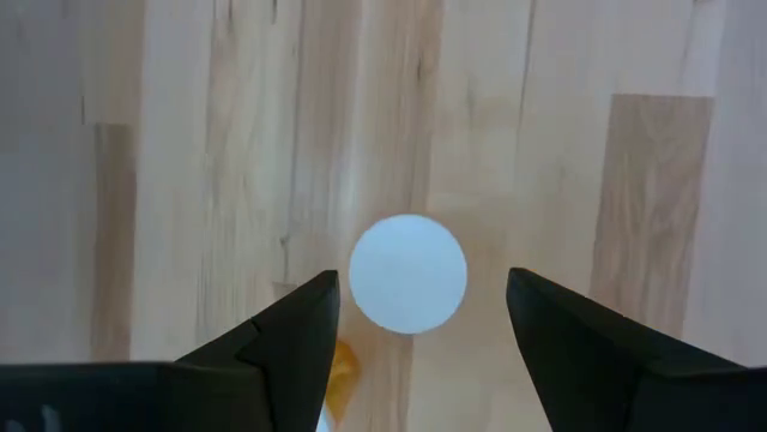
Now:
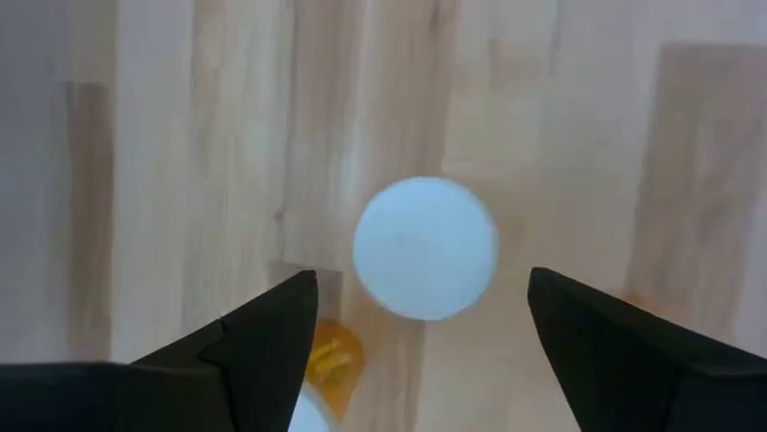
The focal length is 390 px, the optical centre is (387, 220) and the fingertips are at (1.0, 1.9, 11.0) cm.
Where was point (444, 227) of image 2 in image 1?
[424, 257]
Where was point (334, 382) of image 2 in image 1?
[335, 389]
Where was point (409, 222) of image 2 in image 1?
[395, 252]
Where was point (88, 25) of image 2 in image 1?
[116, 75]
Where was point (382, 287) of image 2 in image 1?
[374, 307]
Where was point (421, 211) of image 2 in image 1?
[405, 244]
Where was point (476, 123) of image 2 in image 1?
[457, 161]
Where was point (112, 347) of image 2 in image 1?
[131, 349]
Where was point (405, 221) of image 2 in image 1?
[392, 252]
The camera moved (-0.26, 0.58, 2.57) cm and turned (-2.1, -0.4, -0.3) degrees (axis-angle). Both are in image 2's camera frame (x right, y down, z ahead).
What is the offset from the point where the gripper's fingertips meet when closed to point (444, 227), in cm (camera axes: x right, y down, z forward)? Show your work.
Same point in image 1: (424, 257)
Lens distortion: small
With the camera's turn undone = (424, 257) rotated by (2.1, 0.4, 0.3) degrees = (426, 243)
Disparity in x = 426 - 444 = -18 px
Pixels from centre = 426 - 387 = 39 px
Depth = (focal length * move right - pixels from centre * move ahead) / disparity = (390 * (-0.26) - 39 * 2.57) / (-18) = (-101.4 - 100.23) / (-18) = -201.63 / (-18) = 11.2 cm
Right of the camera = (x - centre x) * depth / focal length = (444 - 387) * 11.2 / 390 = 1.6 cm
Down from the camera = (y - centre y) * depth / focal length = (227 - 220) * 11.2 / 390 = 0.2 cm
From the fingertips = (right, down, depth) - fingertips = (1.6, 0.2, 11.2) - (1.0, 1.9, 11.0) = (0.6, -1.7, 0.2) cm
Between the fingers? maybe
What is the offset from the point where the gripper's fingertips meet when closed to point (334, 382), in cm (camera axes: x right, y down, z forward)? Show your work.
Same point in image 1: (335, 389)
Lens distortion: small
With the camera's turn undone = (335, 389) rotated by (2.1, 0.4, 0.3) degrees = (338, 372)
Disparity in y = 372 - 382 = -10 px
Pixels from centre = 372 - 220 = 152 px
Depth = (focal length * move down - pixels from centre * move ahead) / disparity = (390 * 0.58 - 152 * 2.57) / (-10) = (226.2 - 390.64) / (-10) = -164.44 / (-10) = 16.4 cm
Right of the camera = (x - centre x) * depth / focal length = (334 - 387) * 16.4 / 390 = -2.2 cm
Down from the camera = (y - centre y) * depth / focal length = (382 - 220) * 16.4 / 390 = 6.8 cm
From the fingertips = (right, down, depth) - fingertips = (-2.2, 6.8, 16.4) - (1.0, 1.9, 11.0) = (-3.2, 4.9, 5.4) cm
Between the fingers? no
